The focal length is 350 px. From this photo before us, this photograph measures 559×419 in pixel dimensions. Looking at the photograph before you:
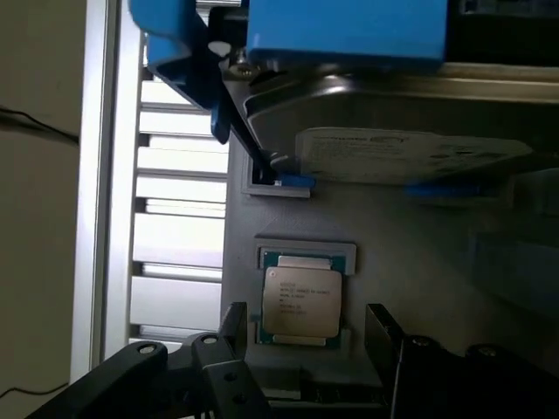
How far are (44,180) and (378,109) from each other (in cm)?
106.0

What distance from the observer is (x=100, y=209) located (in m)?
0.21

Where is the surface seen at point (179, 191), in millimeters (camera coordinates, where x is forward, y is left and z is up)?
(206, 60, 13)

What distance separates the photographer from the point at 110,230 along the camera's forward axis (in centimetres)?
20.8

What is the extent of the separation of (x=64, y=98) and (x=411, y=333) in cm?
122.6

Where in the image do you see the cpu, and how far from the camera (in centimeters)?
[301,300], 18.2 centimeters

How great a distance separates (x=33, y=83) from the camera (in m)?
1.07

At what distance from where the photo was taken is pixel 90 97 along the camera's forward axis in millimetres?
203

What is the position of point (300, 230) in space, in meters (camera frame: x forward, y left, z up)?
(0.196, -0.012, -0.009)

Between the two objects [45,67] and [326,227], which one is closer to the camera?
[326,227]

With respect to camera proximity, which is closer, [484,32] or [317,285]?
[484,32]

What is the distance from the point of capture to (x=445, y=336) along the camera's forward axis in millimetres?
194

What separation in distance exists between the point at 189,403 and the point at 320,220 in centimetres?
12.0

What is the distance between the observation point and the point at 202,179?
205mm

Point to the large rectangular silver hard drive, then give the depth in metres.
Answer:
(393, 130), 0.074 metres

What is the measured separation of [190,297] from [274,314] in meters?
0.06

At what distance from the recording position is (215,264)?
20.5cm

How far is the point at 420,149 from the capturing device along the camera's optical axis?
9.1cm

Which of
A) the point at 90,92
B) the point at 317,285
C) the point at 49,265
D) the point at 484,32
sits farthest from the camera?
the point at 49,265

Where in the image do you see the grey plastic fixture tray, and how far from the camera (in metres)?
(418, 253), 0.193 metres
